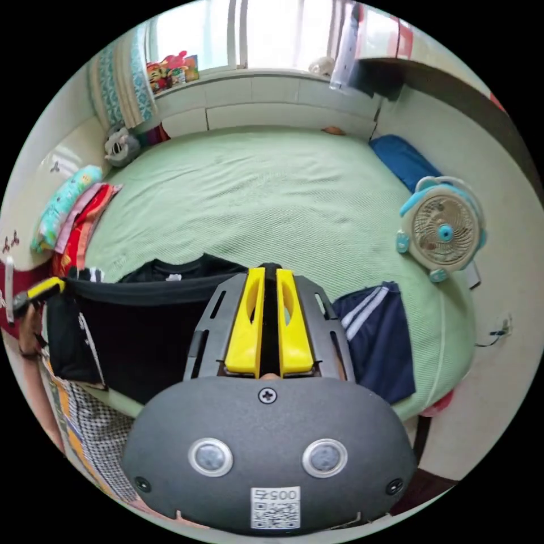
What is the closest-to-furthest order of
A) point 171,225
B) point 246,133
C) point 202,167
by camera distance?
point 171,225
point 202,167
point 246,133

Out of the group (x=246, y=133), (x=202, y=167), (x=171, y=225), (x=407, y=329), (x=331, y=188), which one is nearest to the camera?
(x=407, y=329)

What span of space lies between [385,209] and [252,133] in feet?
3.21

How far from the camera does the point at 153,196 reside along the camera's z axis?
547 mm

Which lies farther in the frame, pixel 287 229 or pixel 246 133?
pixel 246 133

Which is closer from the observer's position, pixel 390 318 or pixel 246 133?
pixel 390 318

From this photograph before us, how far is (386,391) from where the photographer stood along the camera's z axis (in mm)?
257

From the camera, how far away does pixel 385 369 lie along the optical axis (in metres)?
0.28

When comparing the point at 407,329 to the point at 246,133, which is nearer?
the point at 407,329

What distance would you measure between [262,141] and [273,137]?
101 mm

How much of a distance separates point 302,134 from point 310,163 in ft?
1.60

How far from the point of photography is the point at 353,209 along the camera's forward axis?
50.1 cm

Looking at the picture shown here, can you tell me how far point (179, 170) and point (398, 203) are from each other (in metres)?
1.08

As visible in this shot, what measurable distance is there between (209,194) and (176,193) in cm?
16.9

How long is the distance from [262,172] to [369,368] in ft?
2.51

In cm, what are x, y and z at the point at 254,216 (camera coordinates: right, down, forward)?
(-6.2, -18.2, 47.3)

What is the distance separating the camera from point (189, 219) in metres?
0.47

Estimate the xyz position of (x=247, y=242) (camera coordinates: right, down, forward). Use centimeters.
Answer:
(-7.4, -9.1, 43.2)

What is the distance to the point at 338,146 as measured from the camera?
76.7 cm

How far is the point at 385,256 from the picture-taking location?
0.42 m

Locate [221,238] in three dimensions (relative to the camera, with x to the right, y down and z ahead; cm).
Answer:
(-15.1, -10.5, 43.7)

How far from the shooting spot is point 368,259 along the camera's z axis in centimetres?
41.3

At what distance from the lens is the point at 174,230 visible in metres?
0.45
